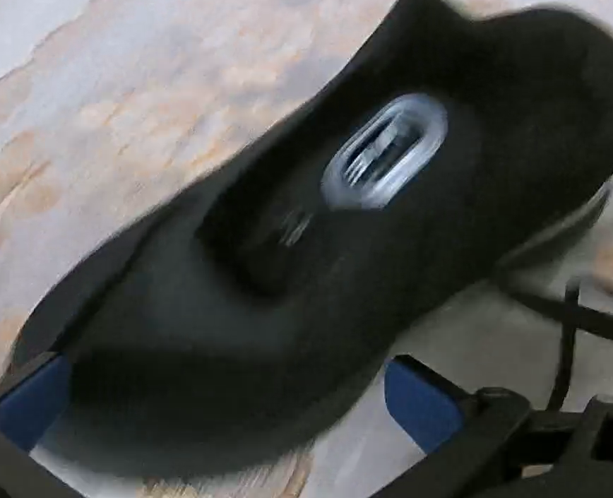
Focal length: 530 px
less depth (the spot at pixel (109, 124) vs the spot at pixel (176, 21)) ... the spot at pixel (109, 124)
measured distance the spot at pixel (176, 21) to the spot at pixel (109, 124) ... 0.105 m
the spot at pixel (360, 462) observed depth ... 0.197 m
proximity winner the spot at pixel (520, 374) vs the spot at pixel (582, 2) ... the spot at pixel (520, 374)
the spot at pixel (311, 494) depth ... 0.190 m
